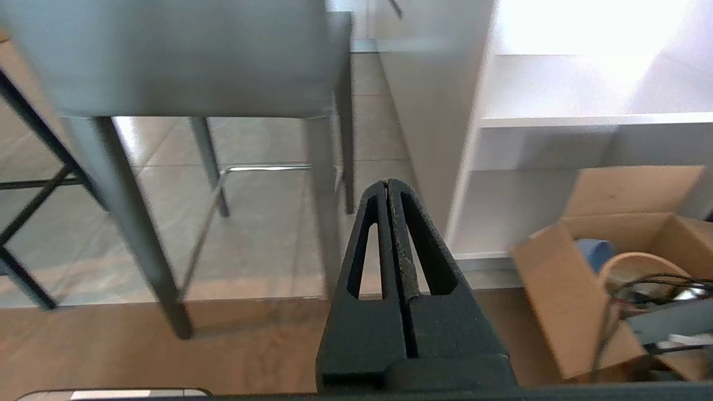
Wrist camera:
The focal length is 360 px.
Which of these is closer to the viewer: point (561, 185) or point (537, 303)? Point (537, 303).
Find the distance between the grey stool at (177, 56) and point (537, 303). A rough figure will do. Approximately 73 cm.
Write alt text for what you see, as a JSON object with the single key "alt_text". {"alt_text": "A closed black gripper points into a room with a grey seat on tall legs, white shelving and an open cardboard box of assorted items."}
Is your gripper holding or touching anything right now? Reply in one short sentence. No, the black gripper's fingers are closed together with nothing visible between them.
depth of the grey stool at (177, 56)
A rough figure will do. Approximately 43 cm.
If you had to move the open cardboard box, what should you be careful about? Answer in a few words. Keep it upright; avoid snagging the cables.
